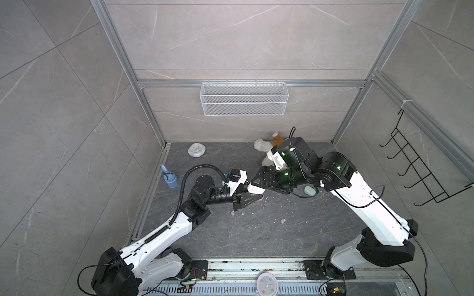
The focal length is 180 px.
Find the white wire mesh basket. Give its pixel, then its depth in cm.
(215, 102), 95.6 cm
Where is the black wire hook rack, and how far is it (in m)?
(439, 195), 0.590 m
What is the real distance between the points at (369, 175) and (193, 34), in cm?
111.6
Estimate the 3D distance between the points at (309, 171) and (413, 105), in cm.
60.8
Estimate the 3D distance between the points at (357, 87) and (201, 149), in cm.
95.5
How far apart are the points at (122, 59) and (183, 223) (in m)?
0.805
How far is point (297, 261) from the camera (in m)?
0.784
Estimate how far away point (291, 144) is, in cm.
43.0
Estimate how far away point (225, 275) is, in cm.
74.1
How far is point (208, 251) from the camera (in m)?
0.800
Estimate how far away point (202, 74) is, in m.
0.915
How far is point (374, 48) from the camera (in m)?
0.835
